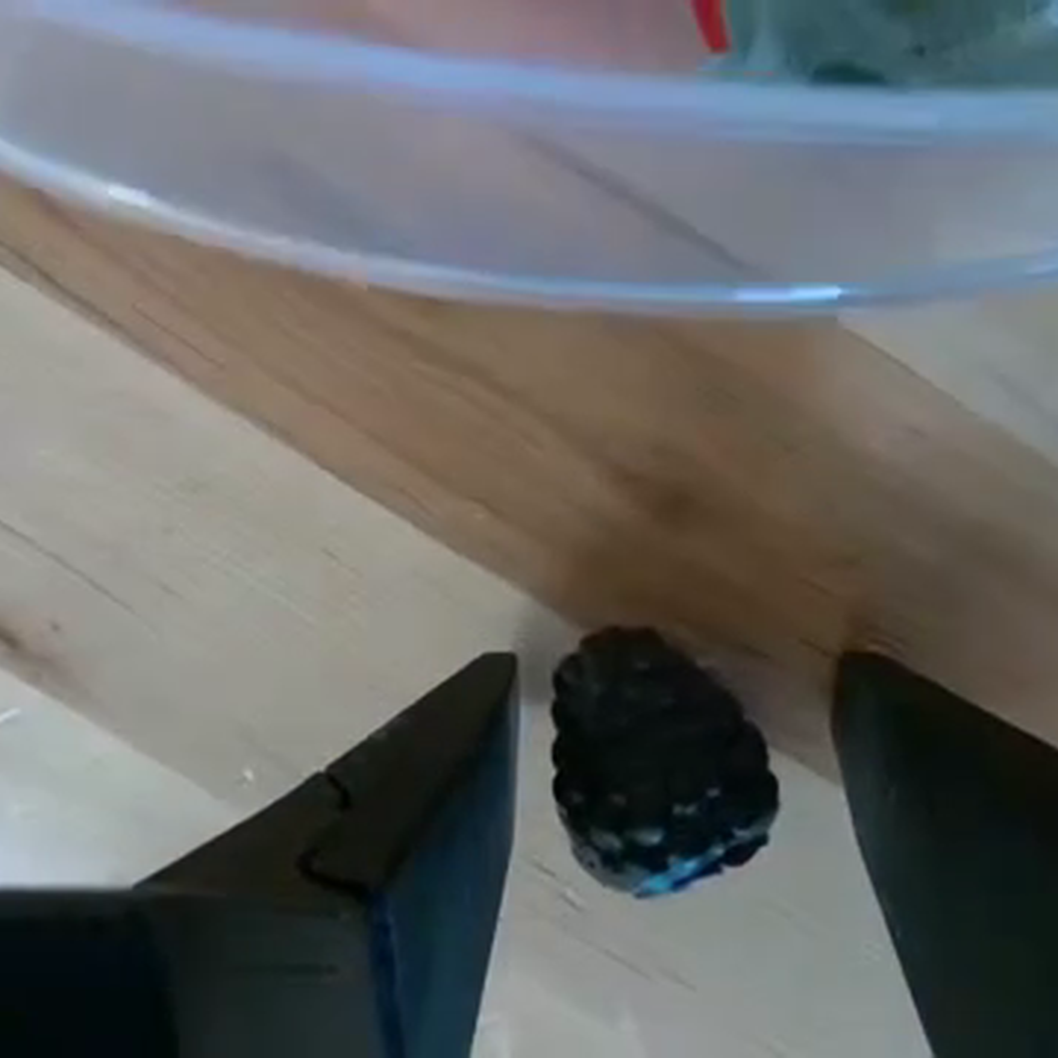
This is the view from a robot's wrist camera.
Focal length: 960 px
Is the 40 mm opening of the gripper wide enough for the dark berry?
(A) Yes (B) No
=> (A) Yes
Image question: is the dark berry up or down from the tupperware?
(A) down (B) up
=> (A) down
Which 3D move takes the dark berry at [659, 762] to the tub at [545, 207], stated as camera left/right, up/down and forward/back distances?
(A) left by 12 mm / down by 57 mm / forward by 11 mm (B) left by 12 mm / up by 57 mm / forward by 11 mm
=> (B) left by 12 mm / up by 57 mm / forward by 11 mm
